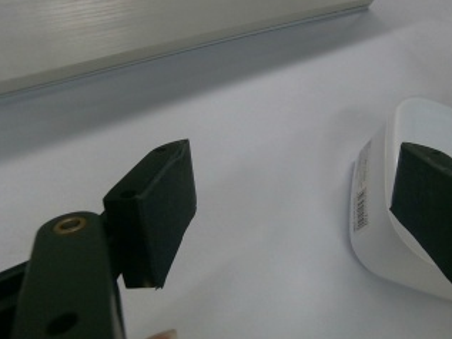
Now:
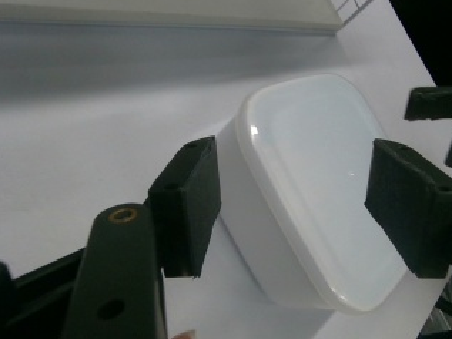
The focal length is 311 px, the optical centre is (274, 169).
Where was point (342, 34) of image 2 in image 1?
[376, 6]
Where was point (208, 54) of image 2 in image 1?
[253, 56]
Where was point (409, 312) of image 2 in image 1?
out of view
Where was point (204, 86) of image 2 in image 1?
[254, 80]
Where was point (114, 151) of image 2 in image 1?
[195, 140]
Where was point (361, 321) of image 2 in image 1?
hidden
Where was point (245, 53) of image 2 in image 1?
[285, 47]
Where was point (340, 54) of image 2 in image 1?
[378, 25]
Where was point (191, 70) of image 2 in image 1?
[242, 71]
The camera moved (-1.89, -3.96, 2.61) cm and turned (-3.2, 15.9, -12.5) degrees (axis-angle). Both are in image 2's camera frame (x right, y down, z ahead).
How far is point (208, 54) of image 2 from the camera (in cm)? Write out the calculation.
In image 1: (253, 56)
Lens distortion: small
With the camera's turn undone = (253, 56) rotated by (3.2, -15.9, 12.5) degrees = (191, 18)
Shift in y = 18 − 54 = -36 px
Pixels from centre = 18 − 169 = -151 px
Depth = (focal length × move down − pixels from centre × move ahead) ÷ shift = (311 × (-3.96) − (-151) × 2.61) ÷ (-36) = (-1231.56 − (-394.11)) ÷ (-36) = -837.45 ÷ (-36) = 23.3 cm
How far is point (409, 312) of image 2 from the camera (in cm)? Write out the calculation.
In image 1: out of view, so can't triangulate
Depth by eye ≈ 26.6 cm
